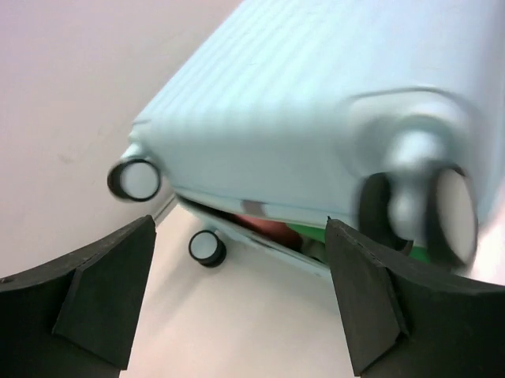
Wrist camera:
**Question:** In a camera coordinate system whose z axis points into the scene, would the luggage seen at 316,103 sit at a higher z than the black wheel seen at 207,248?
Options: yes | no
**Answer:** no

**Question:** Which of the black wheel seen at 207,248 or the luggage seen at 316,103 would a wiper moving downward from the image's top border reach sooner?
Options: the black wheel | the luggage
**Answer:** the luggage

**Question:** In 'from the camera, the luggage seen at 316,103 is on the ___ of the black wheel seen at 207,248', which option is incorrect, right or left?
Options: right | left
**Answer:** left

**Question:** Would moving the luggage seen at 316,103 a bit to the right, as the camera sees it, bring it sideways closer to the black wheel seen at 207,248?
Options: no | yes
**Answer:** no

